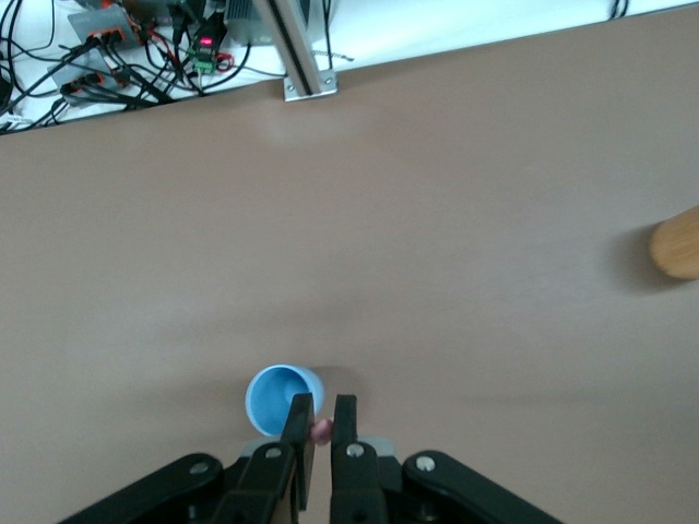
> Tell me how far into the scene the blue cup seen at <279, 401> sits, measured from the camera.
520 mm
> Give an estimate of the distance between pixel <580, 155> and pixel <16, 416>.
880 mm
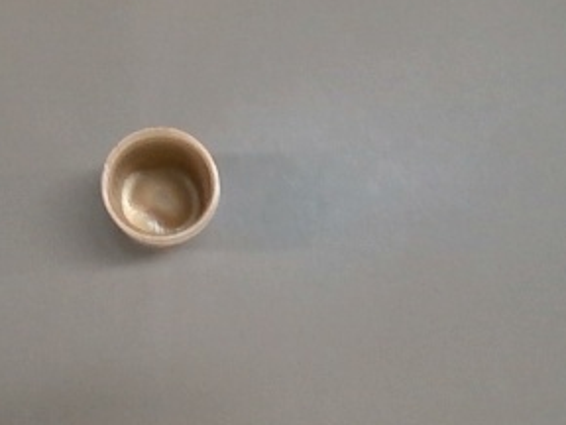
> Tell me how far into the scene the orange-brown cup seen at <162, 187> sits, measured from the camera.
636 mm
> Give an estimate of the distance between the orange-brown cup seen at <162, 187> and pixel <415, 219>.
222 mm
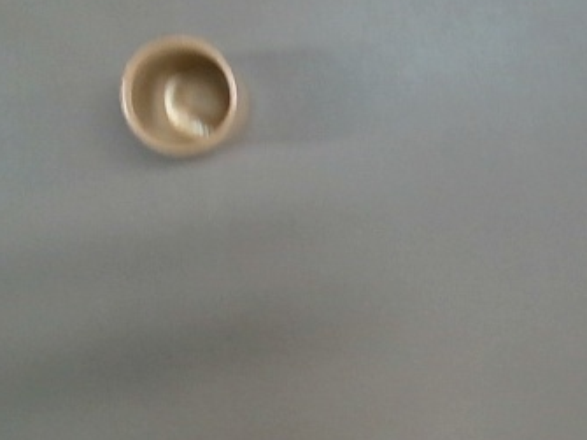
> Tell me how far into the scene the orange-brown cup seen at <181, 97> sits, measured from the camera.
598 mm
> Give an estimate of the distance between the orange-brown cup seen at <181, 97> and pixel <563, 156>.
344 mm
